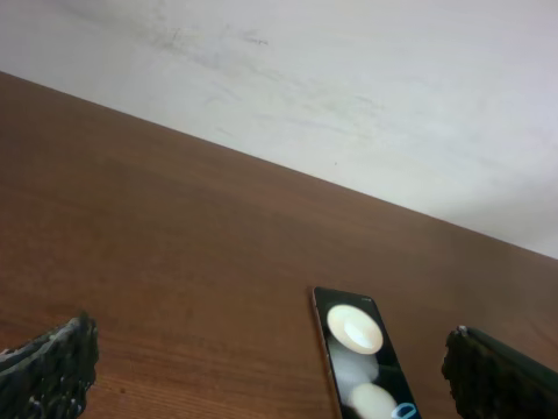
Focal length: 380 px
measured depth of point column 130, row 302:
11.8 inches.
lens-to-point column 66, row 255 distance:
12.5 inches.
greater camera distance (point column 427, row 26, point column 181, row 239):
Point column 427, row 26.
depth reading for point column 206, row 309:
12.7 inches.
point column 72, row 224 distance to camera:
13.8 inches.
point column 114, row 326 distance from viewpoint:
10.9 inches.
